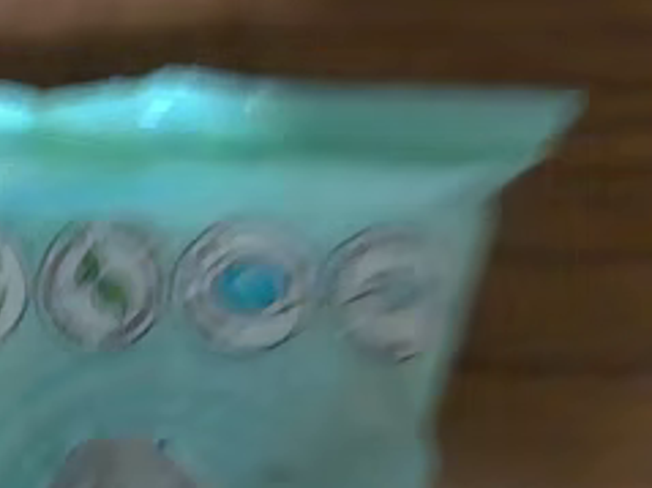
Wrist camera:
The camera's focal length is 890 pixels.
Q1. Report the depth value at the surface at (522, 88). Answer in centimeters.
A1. around 13.9 cm

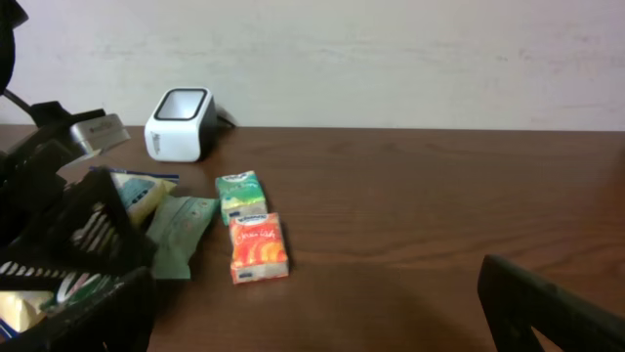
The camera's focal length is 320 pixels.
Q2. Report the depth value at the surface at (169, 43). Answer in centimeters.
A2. around 55.4 cm

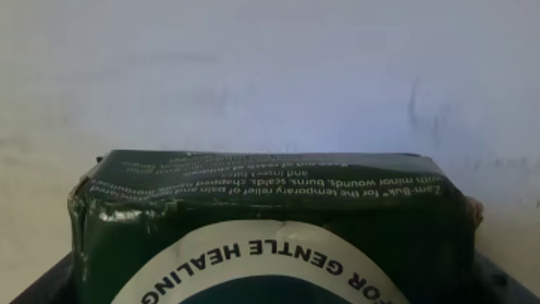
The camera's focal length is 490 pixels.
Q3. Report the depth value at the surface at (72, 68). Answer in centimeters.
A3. around 18.1 cm

